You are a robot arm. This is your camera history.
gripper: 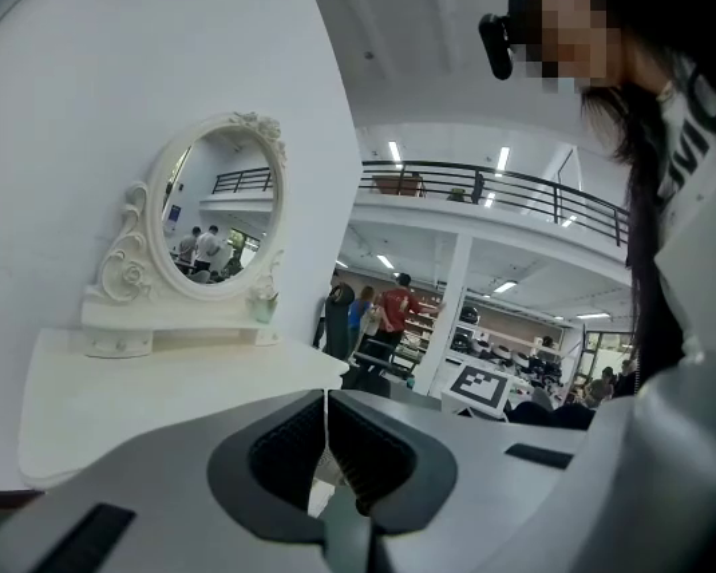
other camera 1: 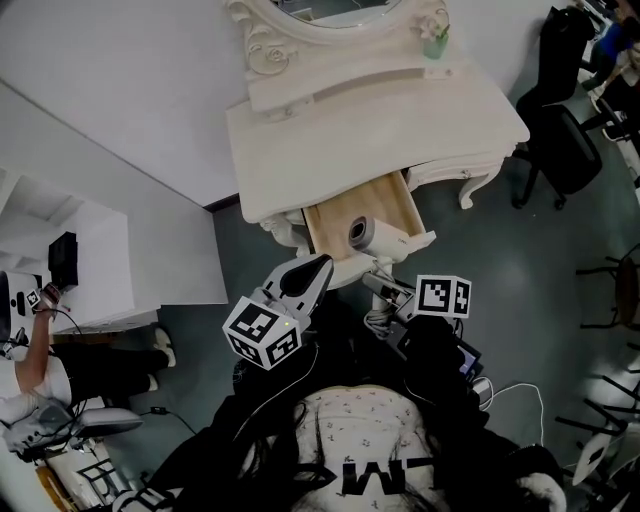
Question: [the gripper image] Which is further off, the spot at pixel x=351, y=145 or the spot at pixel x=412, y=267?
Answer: The spot at pixel x=412, y=267.

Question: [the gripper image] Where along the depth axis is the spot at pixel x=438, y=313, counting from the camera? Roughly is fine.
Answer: 2.7m.

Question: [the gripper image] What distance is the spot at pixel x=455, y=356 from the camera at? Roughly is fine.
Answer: 2.8m.

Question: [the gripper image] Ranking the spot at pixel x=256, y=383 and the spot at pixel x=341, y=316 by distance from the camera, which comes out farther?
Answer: The spot at pixel x=341, y=316.

